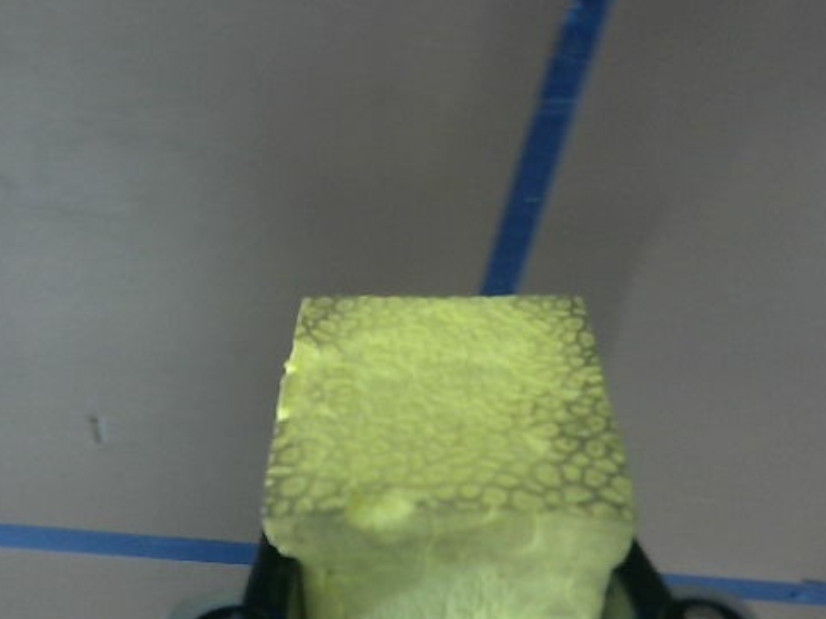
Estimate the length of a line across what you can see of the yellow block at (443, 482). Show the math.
Physical span: about 5.8 cm
Opposite edges: (264, 482), (629, 482)
Apparent span = 629 - 264 = 365 px
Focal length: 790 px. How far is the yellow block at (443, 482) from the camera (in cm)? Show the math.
Distance from the camera = focal length * physical span / apparent span = 790 * 5.8 / 365 = 12.6 cm
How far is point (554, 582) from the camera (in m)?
0.12
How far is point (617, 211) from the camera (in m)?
0.20
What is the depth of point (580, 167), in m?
0.20
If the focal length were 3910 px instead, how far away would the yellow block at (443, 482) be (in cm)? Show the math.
Distance from the camera = focal length * physical span / apparent span = 3910 * 5.8 / 365 = 62.1 cm
